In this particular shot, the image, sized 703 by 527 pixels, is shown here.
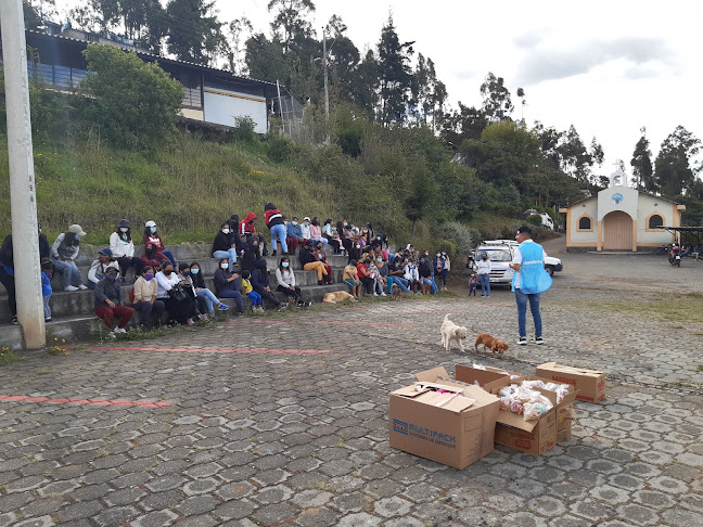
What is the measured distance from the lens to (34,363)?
7.04 m

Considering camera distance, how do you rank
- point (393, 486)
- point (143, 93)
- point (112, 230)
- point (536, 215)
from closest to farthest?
point (393, 486)
point (112, 230)
point (143, 93)
point (536, 215)

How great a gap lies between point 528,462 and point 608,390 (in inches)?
89.9

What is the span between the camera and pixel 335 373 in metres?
6.36

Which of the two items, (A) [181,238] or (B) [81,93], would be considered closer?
(A) [181,238]

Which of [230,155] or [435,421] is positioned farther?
[230,155]

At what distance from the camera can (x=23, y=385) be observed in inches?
235

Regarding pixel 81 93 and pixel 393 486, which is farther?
pixel 81 93

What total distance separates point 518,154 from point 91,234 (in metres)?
51.3

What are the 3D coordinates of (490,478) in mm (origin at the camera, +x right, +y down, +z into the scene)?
(1014, 1567, 3629)

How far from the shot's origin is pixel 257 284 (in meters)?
11.9

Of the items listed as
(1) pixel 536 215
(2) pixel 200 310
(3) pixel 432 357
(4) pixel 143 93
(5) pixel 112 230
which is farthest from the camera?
(1) pixel 536 215

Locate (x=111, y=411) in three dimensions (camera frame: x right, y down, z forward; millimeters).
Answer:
(-2422, 1493, 5027)

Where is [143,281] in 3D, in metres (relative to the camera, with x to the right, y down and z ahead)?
(-3.86, 0.33, 9.27)

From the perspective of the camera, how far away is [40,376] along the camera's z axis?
20.9 feet

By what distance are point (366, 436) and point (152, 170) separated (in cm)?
1577

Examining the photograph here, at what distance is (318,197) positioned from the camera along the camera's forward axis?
21.5m

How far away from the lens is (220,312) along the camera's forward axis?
35.7ft

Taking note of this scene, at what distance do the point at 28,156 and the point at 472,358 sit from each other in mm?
7281

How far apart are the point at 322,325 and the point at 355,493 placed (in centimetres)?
670

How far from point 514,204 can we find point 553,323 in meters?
37.9

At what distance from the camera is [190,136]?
72.7ft

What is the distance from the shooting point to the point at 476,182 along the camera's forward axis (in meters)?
39.8
